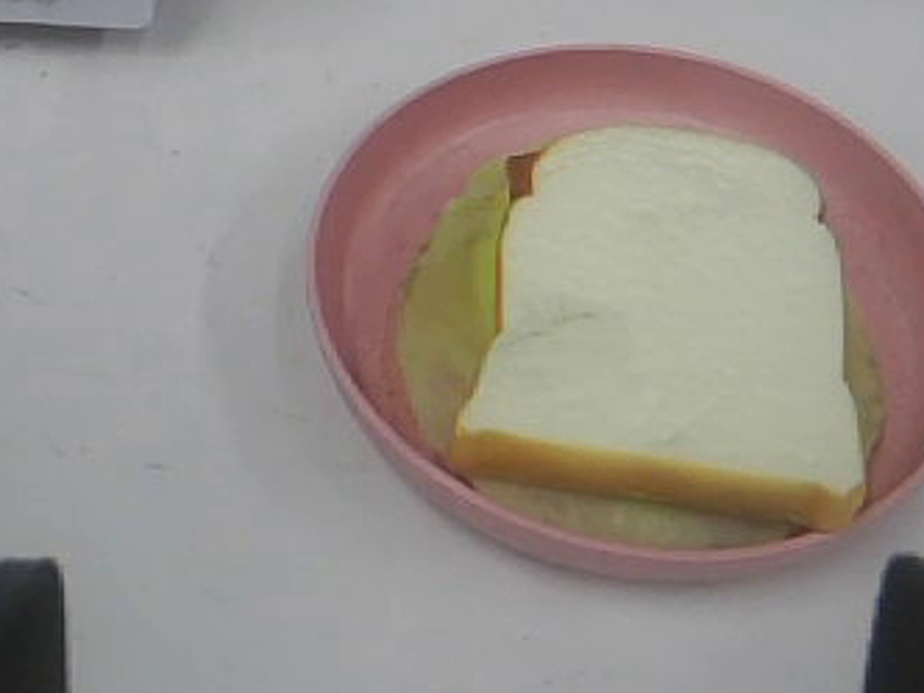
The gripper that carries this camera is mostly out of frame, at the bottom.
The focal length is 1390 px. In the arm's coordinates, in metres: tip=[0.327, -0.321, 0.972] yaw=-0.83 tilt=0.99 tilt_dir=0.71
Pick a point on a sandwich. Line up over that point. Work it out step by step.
Sandwich: at (660, 321)
Spot straight below the gripper: below the image
Error right in the image ≈ 0.071 m
Error up in the image ≈ 0.177 m
Image right, in the arm's axes = (cos(yaw), sin(yaw)) = (cos(-0.83), sin(-0.83)) = (0.675, -0.738)
Image up, in the arm's axes = (-sin(yaw), cos(yaw)) = (0.738, 0.675)
Move = error right × image right + error up × image up = 0.071 × (0.675, -0.738) + 0.177 × (0.738, 0.675) = (0.179, 0.067) m
Goal = tip + move = (0.327, -0.321) + (0.179, 0.067) = (0.506, -0.254) m
Length of the move = √(0.179² + 0.067²) = 0.191 m
Lined up to begin with (within 0.02 m)? 0.191 ≥ 0.02, so no
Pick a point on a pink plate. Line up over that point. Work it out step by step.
Pink plate: at (377, 229)
Spot straight below the gripper: below the image
Error right in the image ≈ -0.010 m
Error up in the image ≈ 0.242 m
Image right, in the arm's axes = (cos(yaw), sin(yaw)) = (cos(-0.83), sin(-0.83)) = (0.675, -0.738)
Image up, in the arm's axes = (-sin(yaw), cos(yaw)) = (0.738, 0.675)
Move = error right × image right + error up × image up = -0.010 × (0.675, -0.738) + 0.242 × (0.738, 0.675) = (0.172, 0.171) m
Goal = tip + move = (0.327, -0.321) + (0.172, 0.171) = (0.499, -0.150) m
Length of the move = √(0.172² + 0.171²) = 0.243 m
Lined up to begin with (within 0.02 m)? 0.243 ≥ 0.02, so no
